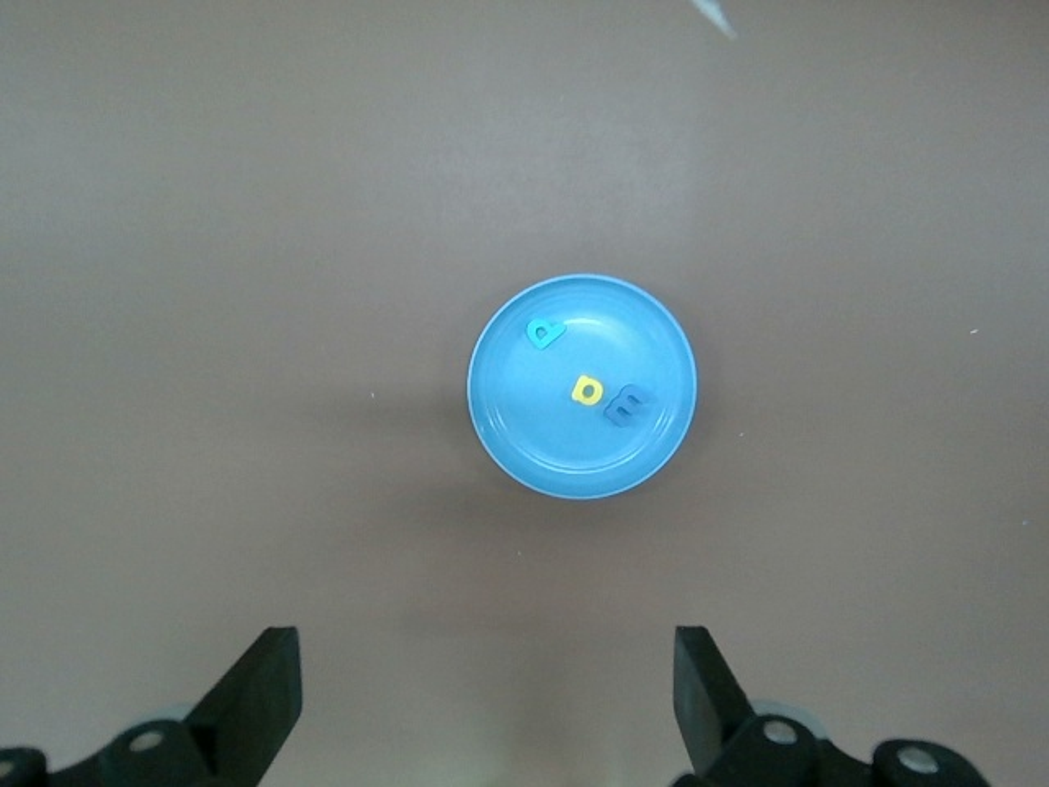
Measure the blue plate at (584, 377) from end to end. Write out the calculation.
Actual size: about 19.5 cm
Edges: (481, 437), (683, 336)
Size in pixels = sqrt((683 - 481)^2 + (437 - 336)^2) = 226 px
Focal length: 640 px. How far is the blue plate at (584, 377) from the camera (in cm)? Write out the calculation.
Depth = focal length * actual size / size in pixels = 640 * 19.5 / 226 = 55.2 cm
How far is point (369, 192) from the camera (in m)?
0.54
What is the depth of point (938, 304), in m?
0.55
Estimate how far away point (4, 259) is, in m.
0.56
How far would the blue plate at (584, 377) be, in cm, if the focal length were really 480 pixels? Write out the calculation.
Depth = focal length * actual size / size in pixels = 480 * 19.5 / 226 = 41.4 cm
